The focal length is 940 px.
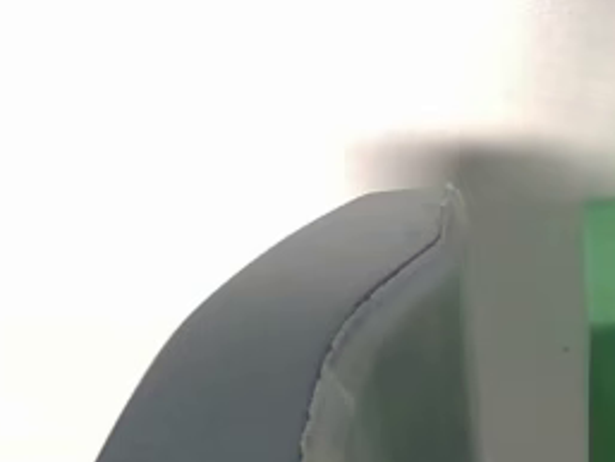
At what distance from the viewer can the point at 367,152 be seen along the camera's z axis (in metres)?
0.163

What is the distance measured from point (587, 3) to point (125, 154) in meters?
0.085

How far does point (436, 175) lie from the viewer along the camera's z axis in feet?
0.531

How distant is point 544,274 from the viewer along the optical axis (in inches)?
6.54

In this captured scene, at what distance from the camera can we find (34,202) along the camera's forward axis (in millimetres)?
184

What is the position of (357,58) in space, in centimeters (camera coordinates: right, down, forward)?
(0.9, -2.8, 15.5)

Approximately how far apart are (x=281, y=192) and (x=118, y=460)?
0.299 ft

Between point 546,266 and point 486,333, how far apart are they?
0.062ft

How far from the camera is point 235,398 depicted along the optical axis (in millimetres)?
88

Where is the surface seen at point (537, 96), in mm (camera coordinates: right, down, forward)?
(38, -22, 151)

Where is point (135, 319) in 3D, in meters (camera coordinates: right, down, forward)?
(-0.033, 0.018, 0.192)

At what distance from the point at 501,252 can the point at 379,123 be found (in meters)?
0.032

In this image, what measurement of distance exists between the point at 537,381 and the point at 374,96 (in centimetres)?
6.5

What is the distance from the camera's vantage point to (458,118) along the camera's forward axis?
0.156 metres

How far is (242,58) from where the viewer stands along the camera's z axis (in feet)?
0.526

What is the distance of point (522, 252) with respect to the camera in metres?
0.165

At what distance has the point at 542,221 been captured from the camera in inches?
6.34
